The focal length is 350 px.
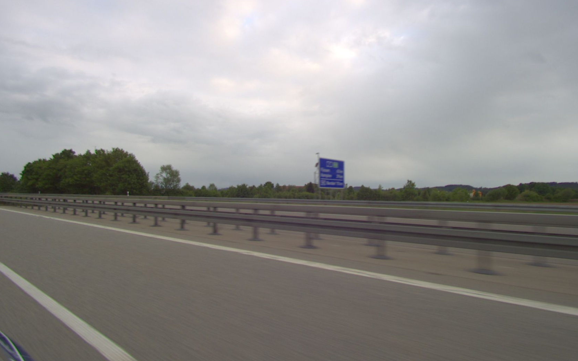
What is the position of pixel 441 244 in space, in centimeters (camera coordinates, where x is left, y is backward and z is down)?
(-276, -619, 112)

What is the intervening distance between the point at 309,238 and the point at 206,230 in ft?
14.8

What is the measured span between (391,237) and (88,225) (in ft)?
43.6

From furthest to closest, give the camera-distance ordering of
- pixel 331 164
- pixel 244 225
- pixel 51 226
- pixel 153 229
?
1. pixel 331 164
2. pixel 51 226
3. pixel 153 229
4. pixel 244 225

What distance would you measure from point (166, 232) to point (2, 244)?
14.5 ft

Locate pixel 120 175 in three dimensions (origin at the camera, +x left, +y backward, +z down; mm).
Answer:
(30246, -62544, -863)

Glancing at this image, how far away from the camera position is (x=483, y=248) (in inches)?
228

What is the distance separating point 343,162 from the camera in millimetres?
31696

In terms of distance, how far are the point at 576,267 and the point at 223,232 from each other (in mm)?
10436

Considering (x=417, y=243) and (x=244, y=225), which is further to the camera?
(x=244, y=225)

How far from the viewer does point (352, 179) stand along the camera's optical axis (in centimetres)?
3133

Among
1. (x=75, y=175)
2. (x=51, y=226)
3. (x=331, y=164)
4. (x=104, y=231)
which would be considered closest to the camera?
(x=104, y=231)

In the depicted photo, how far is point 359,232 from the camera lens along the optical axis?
24.4 ft

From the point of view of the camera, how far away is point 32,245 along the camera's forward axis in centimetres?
965

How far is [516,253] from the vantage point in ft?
17.9

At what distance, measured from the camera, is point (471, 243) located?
5.93 metres

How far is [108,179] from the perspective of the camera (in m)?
69.8

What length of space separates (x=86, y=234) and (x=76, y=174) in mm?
73886

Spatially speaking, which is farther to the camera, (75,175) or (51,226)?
(75,175)

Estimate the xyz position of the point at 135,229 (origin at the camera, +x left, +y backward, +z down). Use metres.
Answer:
(5.89, -13.33, 1.81)

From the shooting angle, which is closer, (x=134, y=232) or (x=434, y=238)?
(x=434, y=238)

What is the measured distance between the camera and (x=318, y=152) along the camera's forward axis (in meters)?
29.5

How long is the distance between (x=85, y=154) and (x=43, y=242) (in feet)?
252
